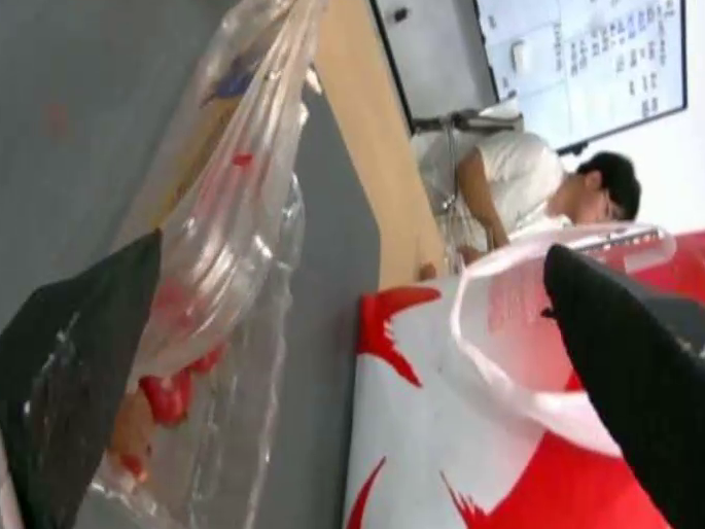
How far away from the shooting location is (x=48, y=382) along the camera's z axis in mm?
73

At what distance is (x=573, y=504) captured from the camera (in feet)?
0.890

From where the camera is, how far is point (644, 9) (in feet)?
9.531

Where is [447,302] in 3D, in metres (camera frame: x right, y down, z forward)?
(0.075, 0.023, 0.411)

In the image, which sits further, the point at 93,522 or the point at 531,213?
the point at 531,213

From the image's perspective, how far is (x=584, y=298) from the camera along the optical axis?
113 millimetres

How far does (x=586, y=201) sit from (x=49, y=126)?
2.273m

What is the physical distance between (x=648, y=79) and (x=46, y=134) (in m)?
3.554

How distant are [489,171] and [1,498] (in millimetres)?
2176

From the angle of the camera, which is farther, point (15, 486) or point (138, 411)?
point (138, 411)

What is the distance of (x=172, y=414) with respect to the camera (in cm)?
20.0

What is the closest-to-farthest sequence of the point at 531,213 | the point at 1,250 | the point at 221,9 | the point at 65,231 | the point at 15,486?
1. the point at 15,486
2. the point at 1,250
3. the point at 65,231
4. the point at 221,9
5. the point at 531,213

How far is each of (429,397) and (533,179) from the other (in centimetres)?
196.1

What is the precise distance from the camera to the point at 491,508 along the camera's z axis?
0.293 meters

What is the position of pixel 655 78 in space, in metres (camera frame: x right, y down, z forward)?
(1.778, -0.823, 3.095)

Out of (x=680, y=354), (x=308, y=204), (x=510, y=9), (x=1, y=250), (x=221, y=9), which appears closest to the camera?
(x=680, y=354)

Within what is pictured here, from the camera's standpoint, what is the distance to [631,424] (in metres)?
0.100

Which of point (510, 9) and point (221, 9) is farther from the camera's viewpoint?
point (510, 9)

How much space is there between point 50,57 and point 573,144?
3650 mm

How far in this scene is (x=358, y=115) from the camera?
23.73 inches

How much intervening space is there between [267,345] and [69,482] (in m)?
0.207

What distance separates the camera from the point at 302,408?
1.154 ft

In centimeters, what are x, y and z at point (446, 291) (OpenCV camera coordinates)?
(7.6, 1.7, 42.3)
